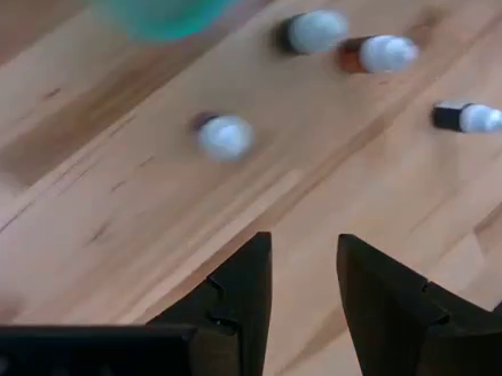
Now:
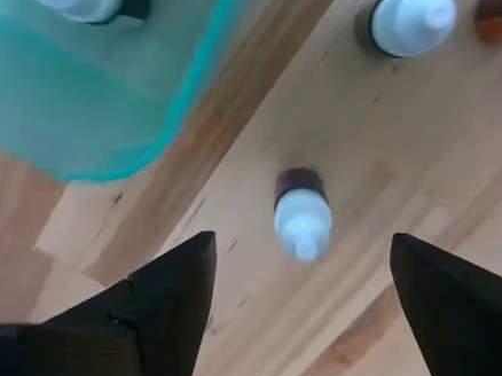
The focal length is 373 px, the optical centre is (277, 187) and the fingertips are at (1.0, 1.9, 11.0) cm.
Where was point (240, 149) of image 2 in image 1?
[174, 86]
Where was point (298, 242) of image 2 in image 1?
[227, 148]
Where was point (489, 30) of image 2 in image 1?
[346, 61]
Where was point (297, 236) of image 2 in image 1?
[226, 143]
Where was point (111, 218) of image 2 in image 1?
[40, 109]
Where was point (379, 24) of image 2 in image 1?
[298, 28]
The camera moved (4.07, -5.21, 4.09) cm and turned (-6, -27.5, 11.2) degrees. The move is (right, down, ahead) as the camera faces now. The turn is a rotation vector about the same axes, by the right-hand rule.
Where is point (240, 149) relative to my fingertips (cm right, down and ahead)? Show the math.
Match in image 1: (174, 86)
Lens distortion: small
With the camera's turn undone = (174, 86) rotated by (6, 27.5, -11.2) degrees = (333, 50)
Parallax in y = 50 - 149 = -99 px
Pixels from centre = 50 - 187 = -137 px
Depth = (focal length * move down - pixels from centre * move ahead) / parallax = (373 * (-5.21) - (-137) * 4.09) / (-99) = (-1943.33 - (-560.33)) / (-99) = -1383 / (-99) = 14.0 cm
Right of the camera = (x - centre x) * depth / focal length = (240 - 277) * 14.0 / 373 = -1.4 cm
Down from the camera = (y - centre y) * depth / focal length = (149 - 187) * 14.0 / 373 = -1.4 cm
From the fingertips = (right, down, depth) - fingertips = (-1.4, -1.4, 14.0) - (1.0, 1.9, 11.0) = (-2.4, -3.3, 3.0) cm
Is that point where the fingertips would close? no
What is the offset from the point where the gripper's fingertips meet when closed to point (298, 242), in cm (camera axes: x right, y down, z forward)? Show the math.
Match in image 1: (227, 148)
Lens distortion: small
With the camera's turn undone = (227, 148) rotated by (6, 27.5, -11.2) degrees = (400, 97)
Parallax in y = 97 - 242 = -145 px
Pixels from centre = 97 - 187 = -90 px
Depth = (focal length * move down - pixels from centre * move ahead) / parallax = (373 * (-5.21) - (-90) * 4.09) / (-145) = (-1943.33 - (-368.1)) / (-145) = -1575.23 / (-145) = 10.9 cm
Right of the camera = (x - centre x) * depth / focal length = (298 - 277) * 10.9 / 373 = 0.6 cm
Down from the camera = (y - centre y) * depth / focal length = (242 - 187) * 10.9 / 373 = 1.6 cm
From the fingertips = (right, down, depth) - fingertips = (0.6, 1.6, 10.9) - (1.0, 1.9, 11.0) = (-0.4, -0.3, -0.1) cm
Is that point where the fingertips would close? yes
